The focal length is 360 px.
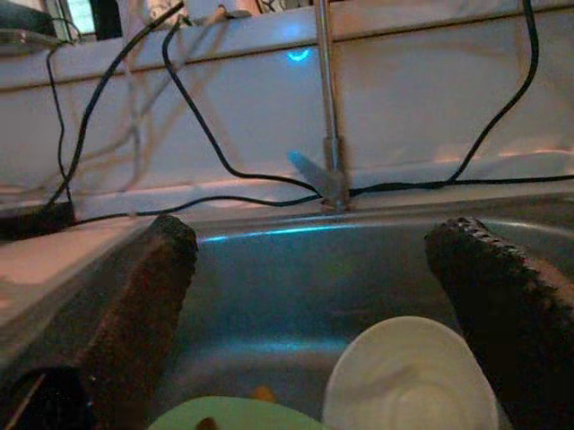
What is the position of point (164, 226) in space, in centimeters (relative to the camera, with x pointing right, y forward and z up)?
(-3.1, 9.1, -0.4)

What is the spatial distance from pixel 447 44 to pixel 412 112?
8.4 cm

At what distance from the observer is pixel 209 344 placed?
436 mm

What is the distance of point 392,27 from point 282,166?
210 mm

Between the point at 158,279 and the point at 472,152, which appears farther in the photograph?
the point at 472,152

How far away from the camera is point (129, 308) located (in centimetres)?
6.5

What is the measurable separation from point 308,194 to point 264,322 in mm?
175

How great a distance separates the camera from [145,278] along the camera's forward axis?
0.234 ft

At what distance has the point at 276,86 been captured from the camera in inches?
17.58

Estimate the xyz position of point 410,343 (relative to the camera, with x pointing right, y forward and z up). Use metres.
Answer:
(0.120, 0.343, -0.127)

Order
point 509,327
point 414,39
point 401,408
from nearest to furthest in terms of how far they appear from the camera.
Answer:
point 509,327, point 401,408, point 414,39

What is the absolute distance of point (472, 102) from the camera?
435 mm

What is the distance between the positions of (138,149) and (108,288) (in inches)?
18.96

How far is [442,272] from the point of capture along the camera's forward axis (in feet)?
0.312

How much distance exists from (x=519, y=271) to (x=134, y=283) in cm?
7.4

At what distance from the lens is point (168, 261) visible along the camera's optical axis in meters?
0.082

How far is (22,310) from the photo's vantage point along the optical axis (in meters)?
0.309

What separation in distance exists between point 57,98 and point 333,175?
0.389 meters

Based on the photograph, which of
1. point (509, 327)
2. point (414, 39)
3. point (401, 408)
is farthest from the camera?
point (414, 39)

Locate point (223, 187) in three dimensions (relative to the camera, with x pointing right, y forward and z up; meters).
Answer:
(-0.088, 0.508, 0.033)

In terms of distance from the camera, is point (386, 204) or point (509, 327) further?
point (386, 204)

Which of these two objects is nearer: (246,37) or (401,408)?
(401,408)

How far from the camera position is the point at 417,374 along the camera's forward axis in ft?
1.093
